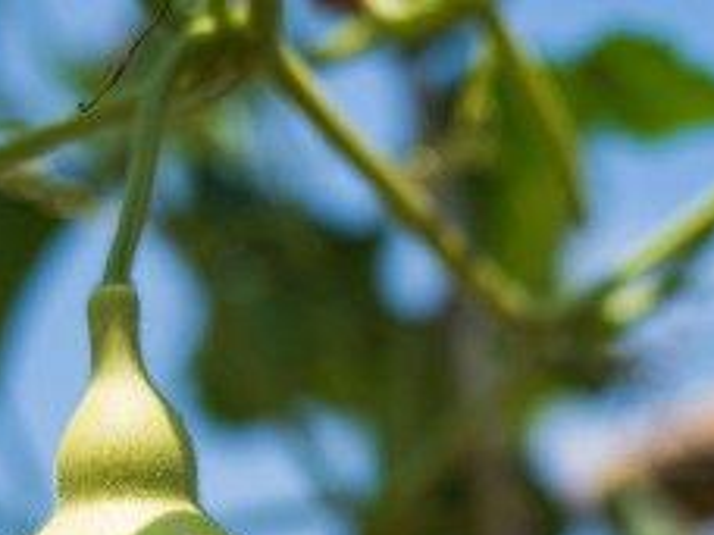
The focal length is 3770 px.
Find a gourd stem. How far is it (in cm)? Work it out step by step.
Position in the image: (145, 161)
Edge pixels: (114, 283), (180, 39)
Apparent size = √((180 − 114)² + (283 − 39)²) = 253 px
Physical size ≈ 3.5 cm
Depth = focal length × physical size ÷ apparent size = 3770 × 3.5 ÷ 253 = 52.2 cm
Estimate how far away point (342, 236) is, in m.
1.002
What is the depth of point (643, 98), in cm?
91.1
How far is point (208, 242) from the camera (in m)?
0.966
